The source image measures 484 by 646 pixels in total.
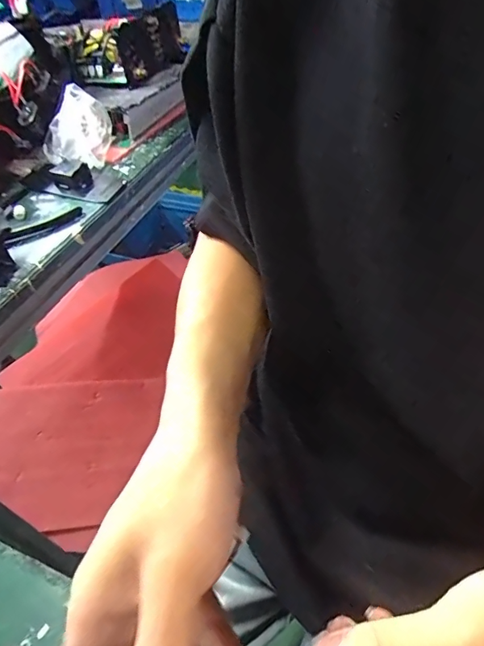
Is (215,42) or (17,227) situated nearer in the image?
(215,42)

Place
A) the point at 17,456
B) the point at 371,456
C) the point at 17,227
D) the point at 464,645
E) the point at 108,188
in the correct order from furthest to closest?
1. the point at 17,456
2. the point at 108,188
3. the point at 17,227
4. the point at 371,456
5. the point at 464,645

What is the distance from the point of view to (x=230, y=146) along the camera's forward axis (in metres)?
0.267

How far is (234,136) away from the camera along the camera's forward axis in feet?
0.861

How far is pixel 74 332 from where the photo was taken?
3.275 ft

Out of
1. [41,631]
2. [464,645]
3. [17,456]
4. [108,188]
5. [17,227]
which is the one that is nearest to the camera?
[464,645]

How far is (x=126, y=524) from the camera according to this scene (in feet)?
0.614

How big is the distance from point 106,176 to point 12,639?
1.581 feet

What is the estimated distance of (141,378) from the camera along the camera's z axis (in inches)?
34.77

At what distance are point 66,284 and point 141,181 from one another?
0.573 feet

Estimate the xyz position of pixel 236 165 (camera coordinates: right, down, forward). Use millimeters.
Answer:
(-4, -101, 272)

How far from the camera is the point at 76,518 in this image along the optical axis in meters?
0.723

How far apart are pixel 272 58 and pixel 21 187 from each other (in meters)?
0.435

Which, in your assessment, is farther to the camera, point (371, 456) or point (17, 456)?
point (17, 456)

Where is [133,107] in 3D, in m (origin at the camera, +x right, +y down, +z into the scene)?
(-0.147, -0.291, 0.574)

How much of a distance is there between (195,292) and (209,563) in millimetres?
207

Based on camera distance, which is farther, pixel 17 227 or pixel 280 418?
pixel 17 227

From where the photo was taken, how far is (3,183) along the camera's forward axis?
0.553m

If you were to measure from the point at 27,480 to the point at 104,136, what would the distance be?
0.615m

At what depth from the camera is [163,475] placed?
0.663 feet

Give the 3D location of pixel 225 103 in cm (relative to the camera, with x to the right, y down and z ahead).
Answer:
(-1.0, -13.1, 25.4)

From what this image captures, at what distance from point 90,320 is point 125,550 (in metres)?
0.914

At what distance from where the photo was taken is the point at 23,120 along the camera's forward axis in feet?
1.713
